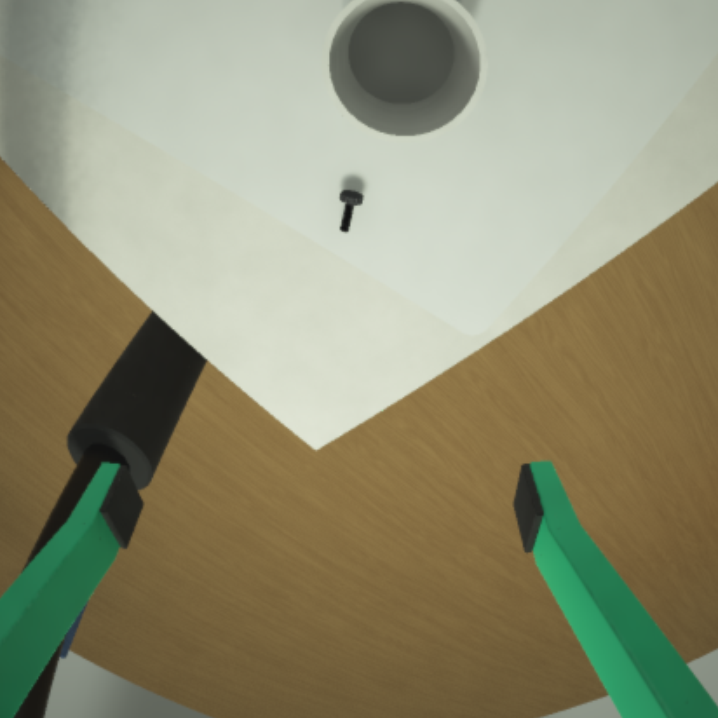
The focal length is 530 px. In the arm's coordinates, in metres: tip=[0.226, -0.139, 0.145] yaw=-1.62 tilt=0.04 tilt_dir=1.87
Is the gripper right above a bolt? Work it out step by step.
Bolt: pixel (349, 206)
Spot straight below the gripper: (362, 205)
Gap right in the picture ≈ -0.007 m
Gap up in the picture ≈ 0.003 m
Picture right, in the arm's axes = (cos(yaw), sin(yaw)) = (cos(-1.62), sin(-1.62)) = (-0.049, -0.999)
Picture up, in the arm's axes = (-sin(yaw), cos(yaw)) = (0.999, -0.049)
Move = gap right × picture right + gap up × picture up = -0.007 × (-0.049, -0.999) + 0.003 × (0.999, -0.049) = (0.003, 0.007) m
Target = tip + move = (0.226, -0.139) + (0.003, 0.007) = (0.229, -0.132) m
Distance to move = √(0.003² + 0.007²) = 0.008 m
Lined up (within 0.02 m)? 0.008 < 0.02, so yes
